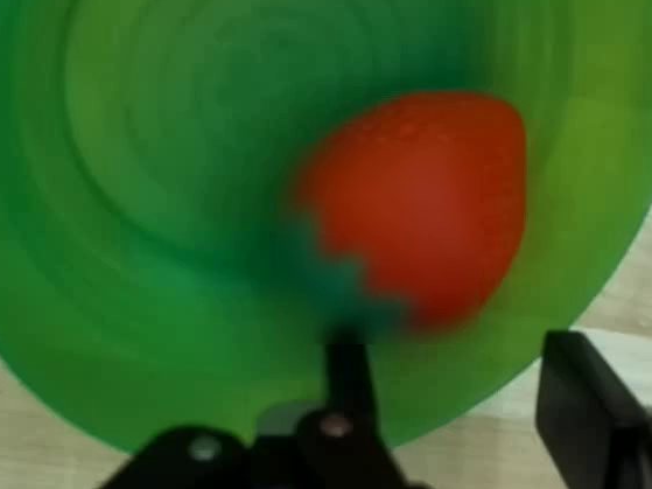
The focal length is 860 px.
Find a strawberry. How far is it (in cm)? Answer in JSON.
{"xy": [429, 203], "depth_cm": 15.7}
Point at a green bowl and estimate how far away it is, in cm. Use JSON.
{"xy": [215, 85], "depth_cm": 18.1}
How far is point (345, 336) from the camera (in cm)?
15.8
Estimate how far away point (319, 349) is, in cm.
19.1
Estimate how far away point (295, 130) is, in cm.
18.5
